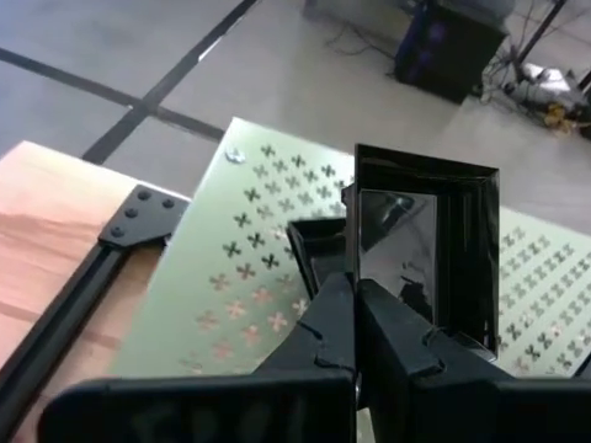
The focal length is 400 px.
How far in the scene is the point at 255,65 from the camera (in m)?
2.186

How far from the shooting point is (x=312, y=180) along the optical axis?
0.197 meters

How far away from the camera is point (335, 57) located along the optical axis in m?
2.481

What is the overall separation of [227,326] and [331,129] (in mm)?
1924

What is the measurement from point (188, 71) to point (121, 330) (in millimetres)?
1941

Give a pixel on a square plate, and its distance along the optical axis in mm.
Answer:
[424,260], 131 mm

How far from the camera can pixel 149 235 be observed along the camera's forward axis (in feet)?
0.998

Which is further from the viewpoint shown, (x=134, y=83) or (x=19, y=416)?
(x=134, y=83)

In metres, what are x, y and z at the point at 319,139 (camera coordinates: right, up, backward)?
(0.118, 0.391, -1.908)

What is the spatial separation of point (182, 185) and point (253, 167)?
4.547 feet

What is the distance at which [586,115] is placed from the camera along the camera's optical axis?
8.769 feet

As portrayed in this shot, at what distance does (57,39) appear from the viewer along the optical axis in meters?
1.890

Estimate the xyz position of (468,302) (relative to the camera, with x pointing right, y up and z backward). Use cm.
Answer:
(5.6, -2.6, -12.5)

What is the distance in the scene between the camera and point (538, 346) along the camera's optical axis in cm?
16.7

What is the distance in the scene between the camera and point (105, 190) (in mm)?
344

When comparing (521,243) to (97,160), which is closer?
(521,243)

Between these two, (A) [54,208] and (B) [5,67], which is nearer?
(A) [54,208]

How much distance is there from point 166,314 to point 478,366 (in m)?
0.106
